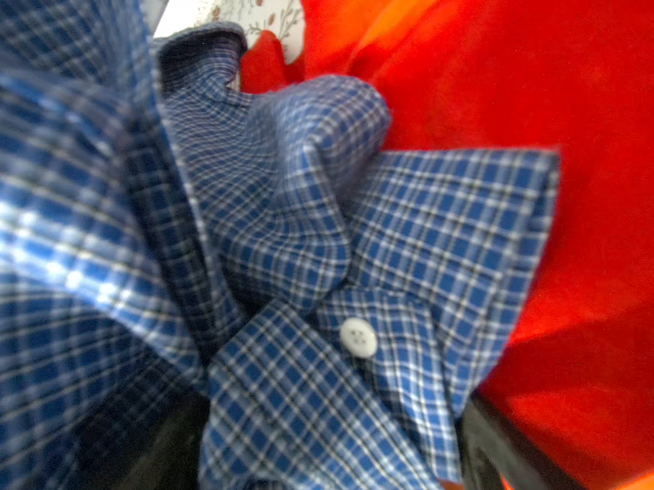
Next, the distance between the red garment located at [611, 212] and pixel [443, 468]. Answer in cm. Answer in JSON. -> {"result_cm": 7.9}
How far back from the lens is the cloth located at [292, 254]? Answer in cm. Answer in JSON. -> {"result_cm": 8.9}
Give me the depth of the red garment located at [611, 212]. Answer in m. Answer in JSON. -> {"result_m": 0.064}
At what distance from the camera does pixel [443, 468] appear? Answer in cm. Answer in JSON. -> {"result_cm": 8.2}
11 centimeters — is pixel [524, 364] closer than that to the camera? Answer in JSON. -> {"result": true}
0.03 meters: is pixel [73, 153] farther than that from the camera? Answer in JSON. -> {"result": true}
